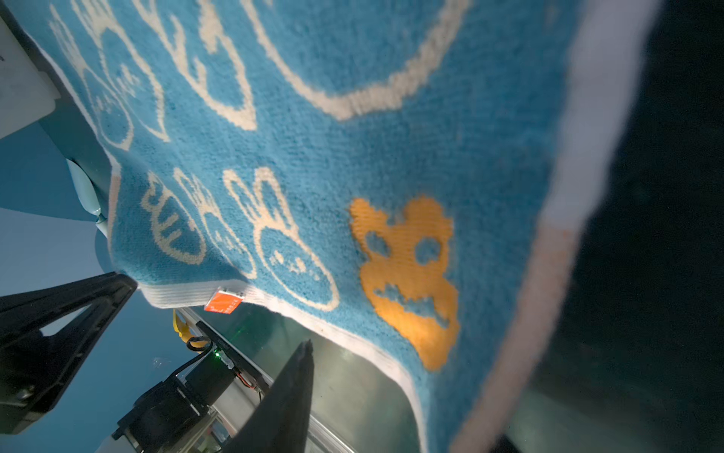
the tag fingertip range (cm) = 10.0
tool tip to the cloth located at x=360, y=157 (cm) = 7.1
